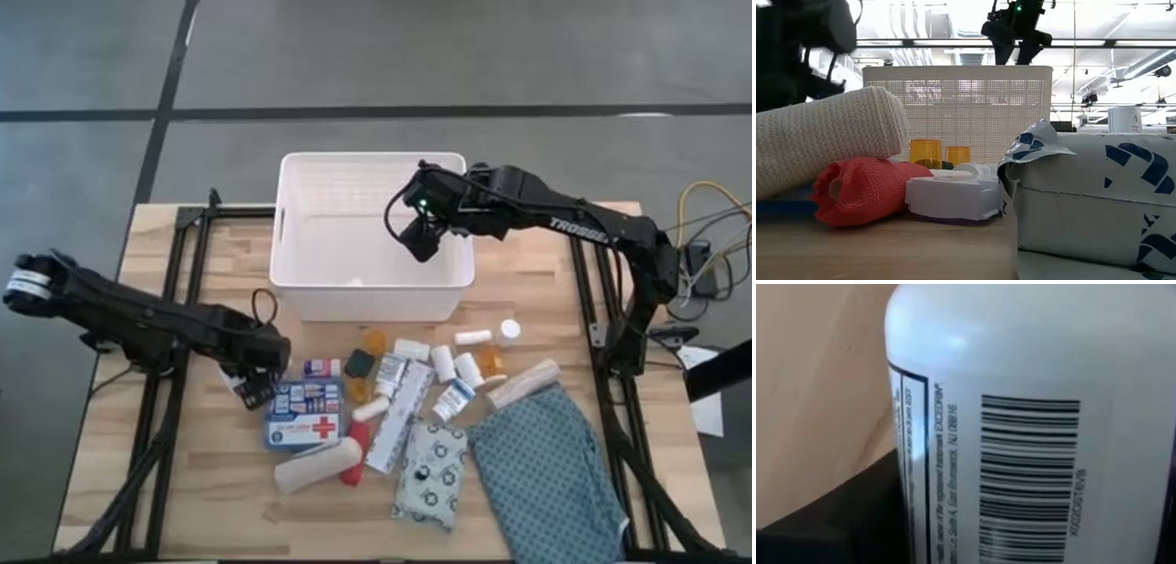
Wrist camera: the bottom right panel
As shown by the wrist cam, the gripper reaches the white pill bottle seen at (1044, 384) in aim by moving up.
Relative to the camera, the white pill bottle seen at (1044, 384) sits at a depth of 2.2 in.
